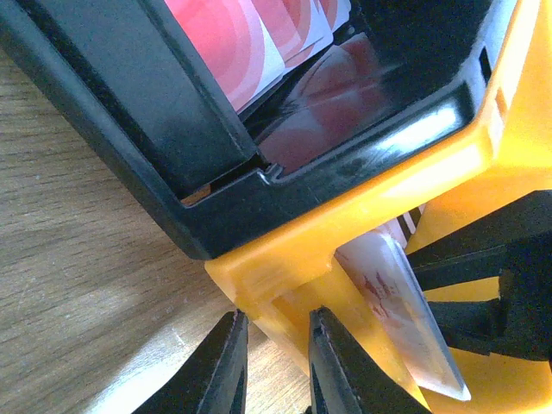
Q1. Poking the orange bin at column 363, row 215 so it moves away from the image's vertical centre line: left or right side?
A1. left

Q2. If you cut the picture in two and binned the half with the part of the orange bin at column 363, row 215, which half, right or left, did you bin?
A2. right

